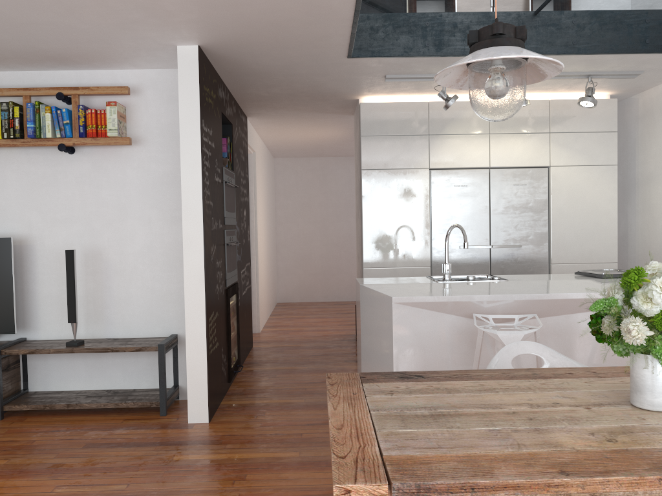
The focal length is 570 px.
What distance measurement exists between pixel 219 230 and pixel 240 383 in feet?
4.42

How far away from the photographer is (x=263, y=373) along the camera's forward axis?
512 centimetres

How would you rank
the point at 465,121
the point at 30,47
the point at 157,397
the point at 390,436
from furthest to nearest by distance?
the point at 465,121
the point at 157,397
the point at 30,47
the point at 390,436

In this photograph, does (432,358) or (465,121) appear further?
(465,121)

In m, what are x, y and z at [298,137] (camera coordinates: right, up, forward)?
(-0.43, 1.48, 7.71)

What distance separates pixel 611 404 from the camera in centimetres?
177

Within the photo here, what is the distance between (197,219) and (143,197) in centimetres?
77

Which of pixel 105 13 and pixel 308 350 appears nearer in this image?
pixel 105 13

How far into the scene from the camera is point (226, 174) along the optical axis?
4708 mm

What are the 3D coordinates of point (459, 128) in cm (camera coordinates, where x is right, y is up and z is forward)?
(120, 111, 532)

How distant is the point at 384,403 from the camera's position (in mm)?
1824

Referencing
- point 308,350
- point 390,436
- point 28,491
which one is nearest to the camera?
point 390,436

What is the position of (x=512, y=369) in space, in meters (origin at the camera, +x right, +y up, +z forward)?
(0.70, -0.47, 2.21)

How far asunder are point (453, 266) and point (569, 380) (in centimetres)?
335

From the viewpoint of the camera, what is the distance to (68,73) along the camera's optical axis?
4280 millimetres

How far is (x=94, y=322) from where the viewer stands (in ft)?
14.3

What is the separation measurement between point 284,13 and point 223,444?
2.55 m

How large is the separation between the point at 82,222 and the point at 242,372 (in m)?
1.90

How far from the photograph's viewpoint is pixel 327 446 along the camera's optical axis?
3392 millimetres

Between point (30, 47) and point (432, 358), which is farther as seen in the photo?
point (30, 47)

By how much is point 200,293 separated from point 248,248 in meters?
2.30

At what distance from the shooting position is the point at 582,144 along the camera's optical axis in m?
5.34

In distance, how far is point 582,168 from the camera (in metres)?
5.35
